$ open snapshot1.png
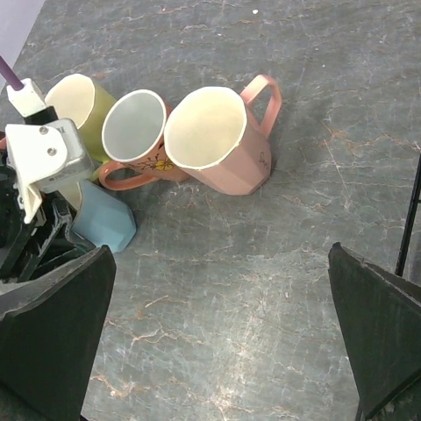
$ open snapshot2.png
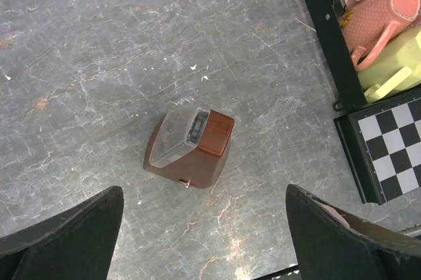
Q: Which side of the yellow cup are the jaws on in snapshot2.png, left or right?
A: left
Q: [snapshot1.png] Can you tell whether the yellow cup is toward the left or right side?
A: left
